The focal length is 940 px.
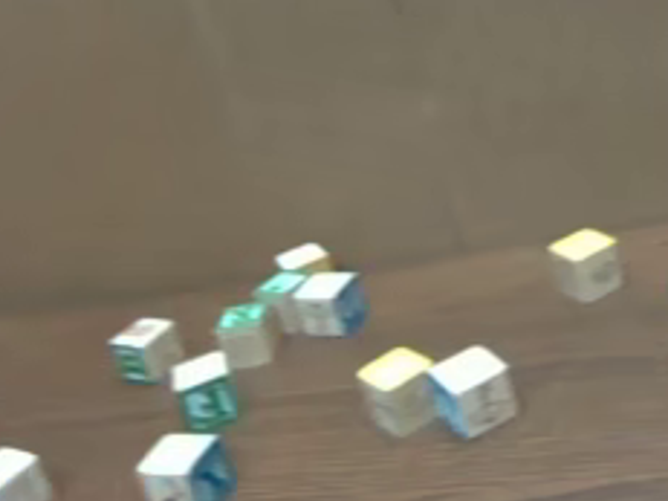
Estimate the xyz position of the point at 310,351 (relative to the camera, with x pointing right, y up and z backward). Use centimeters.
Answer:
(-1.3, -6.3, -60.5)

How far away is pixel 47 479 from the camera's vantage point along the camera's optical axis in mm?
562

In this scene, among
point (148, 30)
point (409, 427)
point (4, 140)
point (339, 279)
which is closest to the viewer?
point (409, 427)

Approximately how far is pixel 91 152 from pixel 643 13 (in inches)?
16.81

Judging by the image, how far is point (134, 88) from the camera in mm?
702

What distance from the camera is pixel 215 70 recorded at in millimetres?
672

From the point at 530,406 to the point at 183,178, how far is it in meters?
0.353

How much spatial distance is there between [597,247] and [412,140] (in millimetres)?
163

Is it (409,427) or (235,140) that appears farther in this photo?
(235,140)

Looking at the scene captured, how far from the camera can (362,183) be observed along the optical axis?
26.59 inches

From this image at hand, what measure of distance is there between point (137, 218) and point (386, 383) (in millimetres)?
341

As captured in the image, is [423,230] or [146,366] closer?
[146,366]

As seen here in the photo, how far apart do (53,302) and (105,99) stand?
204mm

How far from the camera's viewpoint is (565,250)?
55.2cm

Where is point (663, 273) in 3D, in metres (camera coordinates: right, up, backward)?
(0.199, -0.014, -0.554)

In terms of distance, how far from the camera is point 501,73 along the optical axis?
606mm

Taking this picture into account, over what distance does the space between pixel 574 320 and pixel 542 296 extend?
0.039m

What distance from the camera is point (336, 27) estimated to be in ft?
2.055

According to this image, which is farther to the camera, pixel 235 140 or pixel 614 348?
pixel 235 140

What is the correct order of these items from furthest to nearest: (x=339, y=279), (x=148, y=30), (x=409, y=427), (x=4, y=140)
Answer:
(x=4, y=140) → (x=148, y=30) → (x=339, y=279) → (x=409, y=427)

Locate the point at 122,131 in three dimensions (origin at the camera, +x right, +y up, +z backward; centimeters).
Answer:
(-15.8, 9.1, -72.3)

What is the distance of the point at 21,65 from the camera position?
727mm

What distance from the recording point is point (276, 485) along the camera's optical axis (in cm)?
48.8
